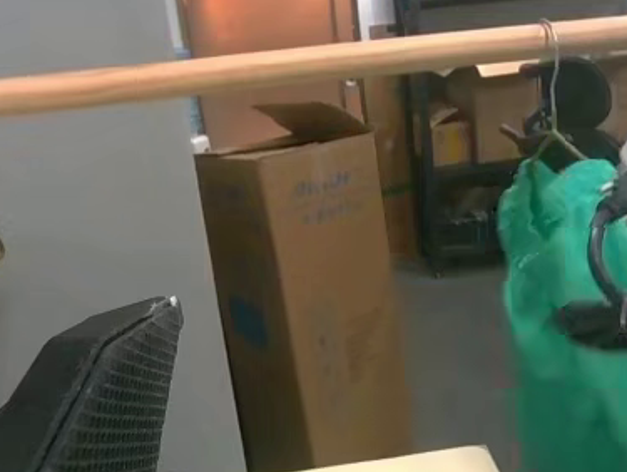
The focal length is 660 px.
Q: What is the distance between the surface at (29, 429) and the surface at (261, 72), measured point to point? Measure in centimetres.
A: 43
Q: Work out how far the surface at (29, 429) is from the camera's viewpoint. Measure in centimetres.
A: 7
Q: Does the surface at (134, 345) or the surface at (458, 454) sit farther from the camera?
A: surface at (458, 454)
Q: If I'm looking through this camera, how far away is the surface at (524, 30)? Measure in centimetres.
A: 47
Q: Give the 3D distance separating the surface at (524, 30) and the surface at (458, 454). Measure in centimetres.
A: 32
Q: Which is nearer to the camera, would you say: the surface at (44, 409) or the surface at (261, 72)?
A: surface at (44, 409)
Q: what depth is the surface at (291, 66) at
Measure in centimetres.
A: 47
